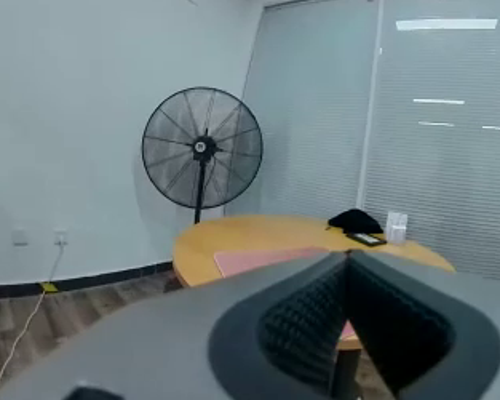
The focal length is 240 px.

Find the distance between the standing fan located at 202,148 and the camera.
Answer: approximately 1.56 m
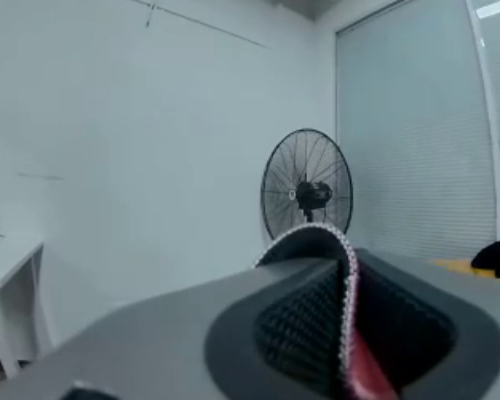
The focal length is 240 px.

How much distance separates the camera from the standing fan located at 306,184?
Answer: approximately 1.34 m
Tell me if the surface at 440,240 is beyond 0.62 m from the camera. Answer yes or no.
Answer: yes
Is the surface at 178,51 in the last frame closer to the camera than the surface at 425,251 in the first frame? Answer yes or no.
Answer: no
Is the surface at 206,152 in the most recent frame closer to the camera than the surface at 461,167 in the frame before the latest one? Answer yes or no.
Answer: no
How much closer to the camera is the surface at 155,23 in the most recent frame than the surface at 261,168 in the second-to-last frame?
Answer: 0.49 m
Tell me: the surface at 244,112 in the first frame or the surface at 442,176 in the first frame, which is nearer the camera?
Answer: the surface at 442,176 in the first frame
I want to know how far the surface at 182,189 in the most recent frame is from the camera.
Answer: approximately 1.41 m
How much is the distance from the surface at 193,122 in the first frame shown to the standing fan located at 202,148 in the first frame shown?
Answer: approximately 0.18 m
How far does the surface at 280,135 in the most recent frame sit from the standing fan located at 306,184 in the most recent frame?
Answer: approximately 0.48 m
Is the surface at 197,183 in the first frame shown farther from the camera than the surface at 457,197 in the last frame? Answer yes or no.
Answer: yes
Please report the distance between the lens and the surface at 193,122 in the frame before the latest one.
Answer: approximately 1.56 m
